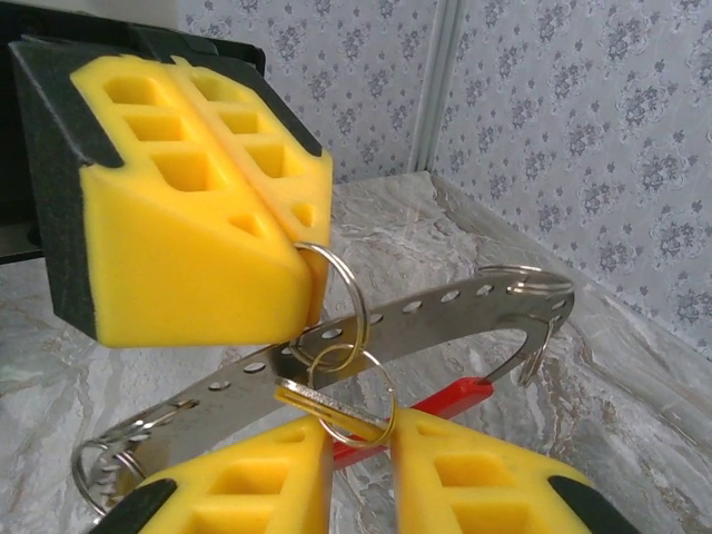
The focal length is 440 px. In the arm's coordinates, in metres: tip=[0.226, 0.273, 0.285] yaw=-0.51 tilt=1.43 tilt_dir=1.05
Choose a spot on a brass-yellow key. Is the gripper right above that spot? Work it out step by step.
Brass-yellow key: pixel (323, 406)
Where the gripper would land: (362, 431)
Gap right in the picture ≈ -0.010 m
Gap up in the picture ≈ -0.003 m
Picture right, in the arm's axes = (cos(yaw), sin(yaw)) = (cos(-0.51), sin(-0.51)) = (0.873, -0.488)
Picture up, in the arm's axes = (-sin(yaw), cos(yaw)) = (0.488, 0.873)
Move = gap right * picture right + gap up * picture up = -0.010 * (0.873, -0.488) + (-0.003) * (0.488, 0.873) = (-0.010, 0.002) m
New position = tip + move = (0.226, 0.273) + (-0.010, 0.002) = (0.216, 0.275) m
Distance to move = sqrt((-0.010)^2 + 0.002^2) = 0.010 m
Lined up (within 0.02 m)? 0.010 < 0.02, so yes
